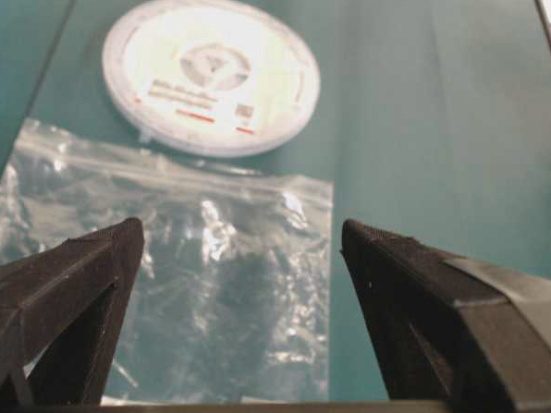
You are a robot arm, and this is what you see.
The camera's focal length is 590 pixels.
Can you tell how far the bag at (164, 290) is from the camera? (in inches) 14.3 in
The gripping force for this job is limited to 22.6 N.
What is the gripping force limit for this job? The gripping force limit is 22.6 N.
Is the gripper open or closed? It is open.
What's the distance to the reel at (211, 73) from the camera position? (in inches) 18.6 in
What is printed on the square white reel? The reel is round, not square.
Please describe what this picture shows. A clear zip-top plastic bag and a round white reel with a printed label lie on a teal surface, with two dark gripper jaws in the foreground.
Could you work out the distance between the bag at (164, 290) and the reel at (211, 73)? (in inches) 7.6 in
